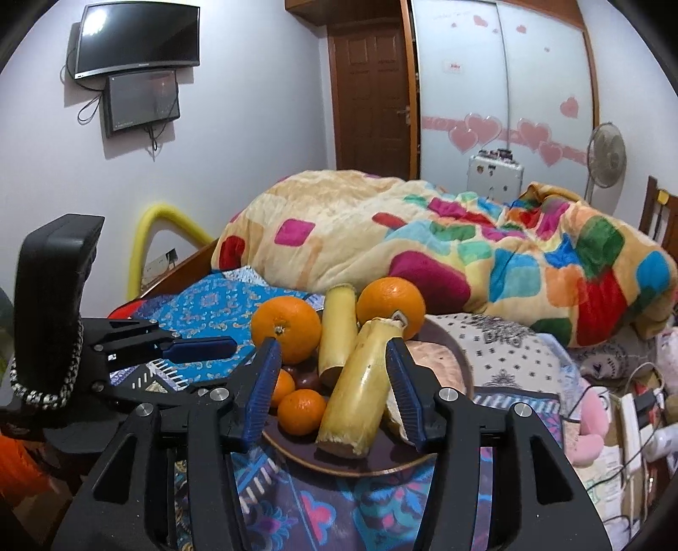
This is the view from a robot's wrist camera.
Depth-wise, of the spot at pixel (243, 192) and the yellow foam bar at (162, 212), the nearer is the yellow foam bar at (162, 212).
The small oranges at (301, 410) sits 16.3 centimetres from the camera.
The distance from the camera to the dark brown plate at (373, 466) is 13.6 centimetres.
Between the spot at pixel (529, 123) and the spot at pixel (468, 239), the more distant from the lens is the spot at pixel (529, 123).
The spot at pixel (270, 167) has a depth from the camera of 184.1 centimetres.
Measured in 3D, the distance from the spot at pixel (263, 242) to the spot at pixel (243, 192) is 118.1 centimetres.
